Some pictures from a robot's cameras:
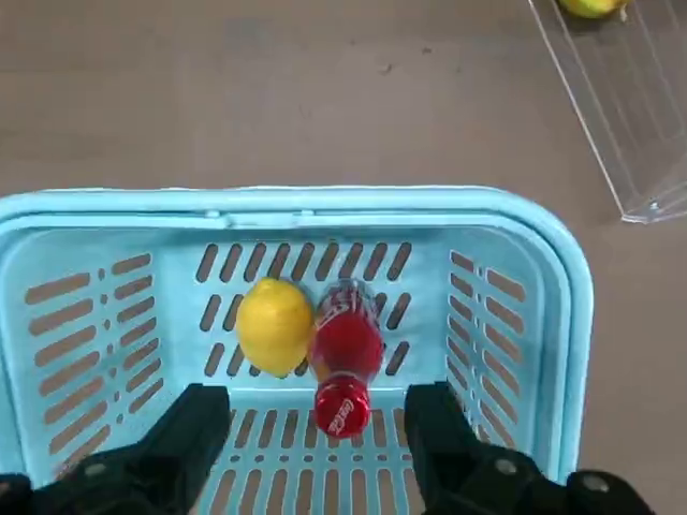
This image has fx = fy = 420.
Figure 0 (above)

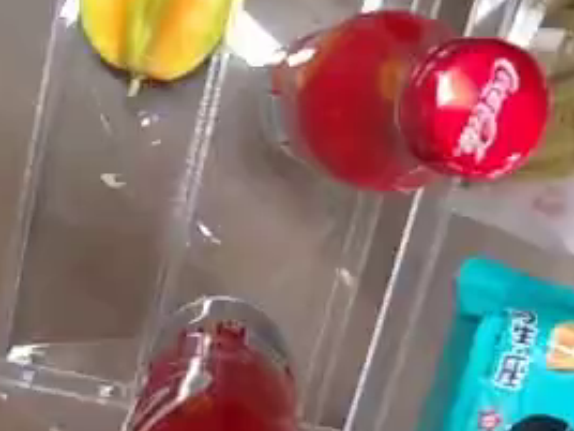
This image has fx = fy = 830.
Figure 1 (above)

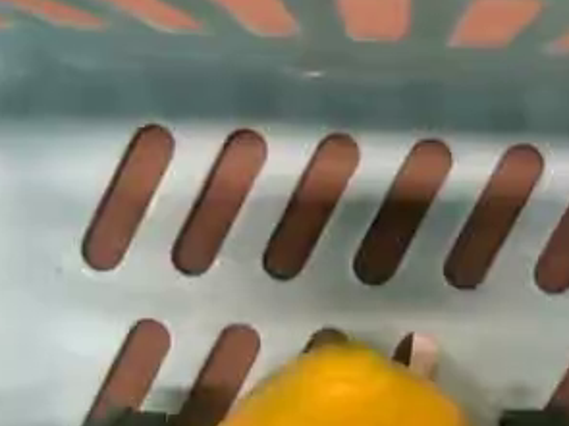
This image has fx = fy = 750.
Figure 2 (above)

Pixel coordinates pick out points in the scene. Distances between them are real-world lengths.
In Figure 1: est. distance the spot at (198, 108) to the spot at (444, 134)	10.3 inches.
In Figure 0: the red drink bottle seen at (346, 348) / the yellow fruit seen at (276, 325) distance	3.9 inches.
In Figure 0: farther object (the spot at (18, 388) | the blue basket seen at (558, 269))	The spot at (18, 388).
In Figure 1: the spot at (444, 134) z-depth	6.9 inches.
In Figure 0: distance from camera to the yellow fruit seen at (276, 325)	13.0 inches.
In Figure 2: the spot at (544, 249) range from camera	6.8 inches.
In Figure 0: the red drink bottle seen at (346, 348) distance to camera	9.8 inches.
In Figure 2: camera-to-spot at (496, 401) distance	7.1 inches.
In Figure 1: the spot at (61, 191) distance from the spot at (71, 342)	3.1 inches.
